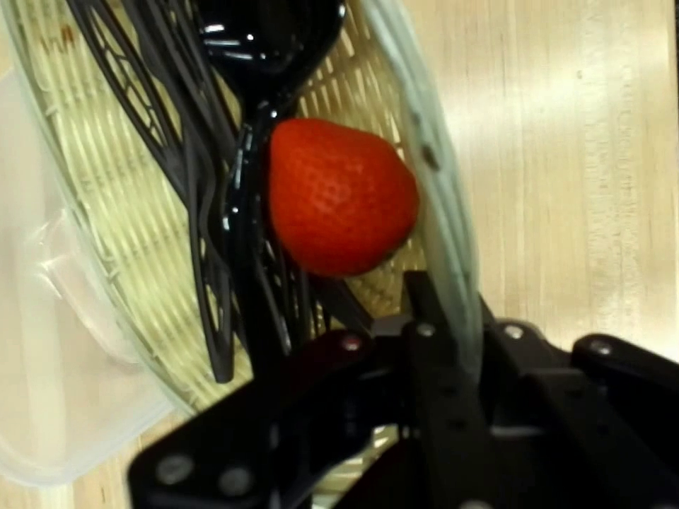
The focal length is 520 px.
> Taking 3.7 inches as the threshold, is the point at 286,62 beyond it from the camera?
yes
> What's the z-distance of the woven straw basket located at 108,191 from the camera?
8 inches
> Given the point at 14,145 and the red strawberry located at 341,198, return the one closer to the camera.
the red strawberry located at 341,198
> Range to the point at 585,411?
4 inches
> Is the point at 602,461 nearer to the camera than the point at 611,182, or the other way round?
the point at 602,461
